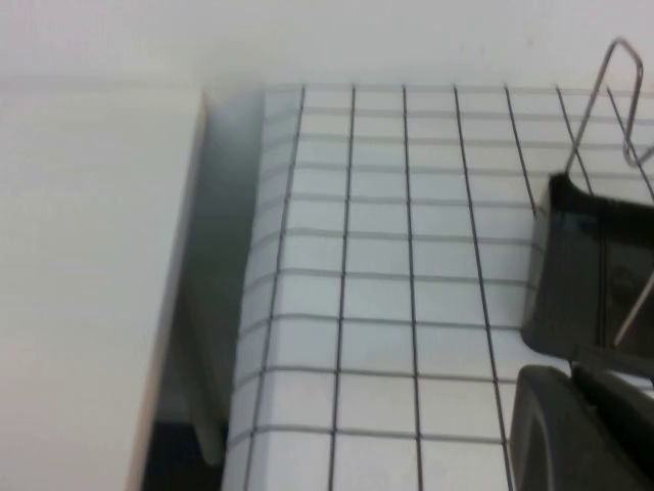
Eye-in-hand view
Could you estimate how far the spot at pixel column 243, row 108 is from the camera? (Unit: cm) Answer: Maybe 70.7 centimetres.
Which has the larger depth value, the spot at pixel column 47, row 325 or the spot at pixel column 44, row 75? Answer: The spot at pixel column 44, row 75 is further.
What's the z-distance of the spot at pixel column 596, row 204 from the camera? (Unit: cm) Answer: 50.7 centimetres, roughly.
